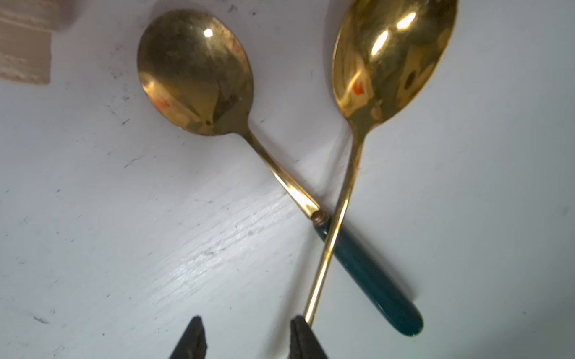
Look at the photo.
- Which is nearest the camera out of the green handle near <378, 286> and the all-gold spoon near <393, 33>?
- the all-gold spoon
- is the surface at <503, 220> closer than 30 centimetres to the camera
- yes
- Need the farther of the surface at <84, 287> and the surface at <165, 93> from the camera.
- the surface at <84, 287>
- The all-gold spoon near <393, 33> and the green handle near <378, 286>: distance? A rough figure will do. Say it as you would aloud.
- eleven centimetres
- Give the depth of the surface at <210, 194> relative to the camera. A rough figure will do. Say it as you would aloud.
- thirteen centimetres
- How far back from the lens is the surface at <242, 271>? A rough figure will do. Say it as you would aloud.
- fifteen centimetres
